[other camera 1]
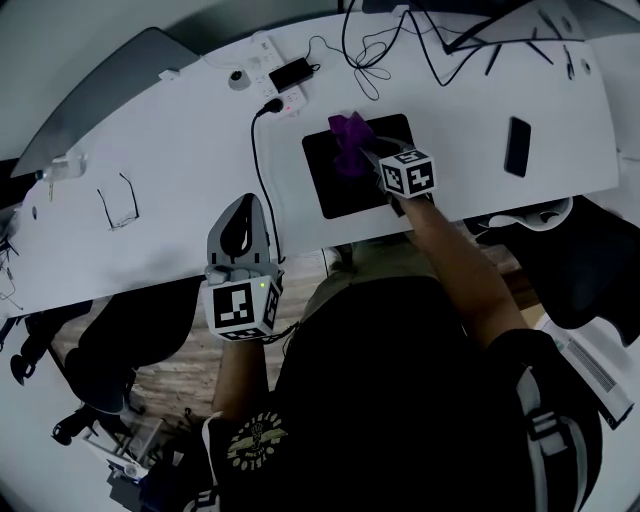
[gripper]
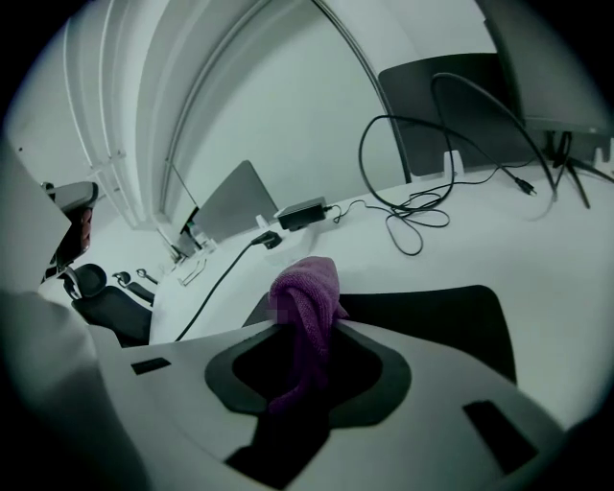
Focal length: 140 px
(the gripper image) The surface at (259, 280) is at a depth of 0.257 m.
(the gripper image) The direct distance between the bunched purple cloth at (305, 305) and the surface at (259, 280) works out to 0.189 m.
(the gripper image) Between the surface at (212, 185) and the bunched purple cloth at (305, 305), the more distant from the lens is the surface at (212, 185).
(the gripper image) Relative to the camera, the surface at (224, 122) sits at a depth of 0.626 m.
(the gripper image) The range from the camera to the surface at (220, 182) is 0.955 m.
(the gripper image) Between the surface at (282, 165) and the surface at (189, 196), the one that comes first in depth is the surface at (282, 165).
